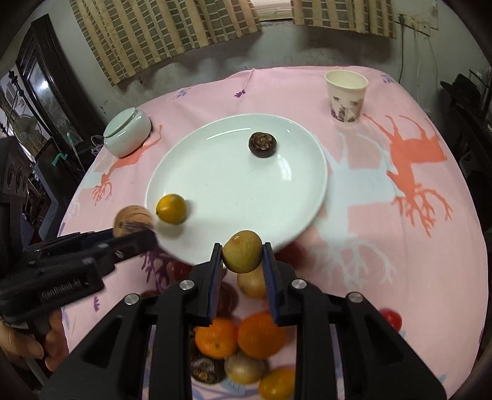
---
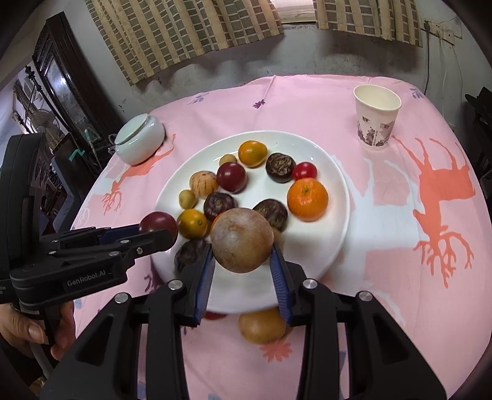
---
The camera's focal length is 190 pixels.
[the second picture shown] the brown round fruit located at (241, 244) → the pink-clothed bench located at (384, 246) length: 16.9 cm
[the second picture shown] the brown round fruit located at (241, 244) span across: 3.8 cm
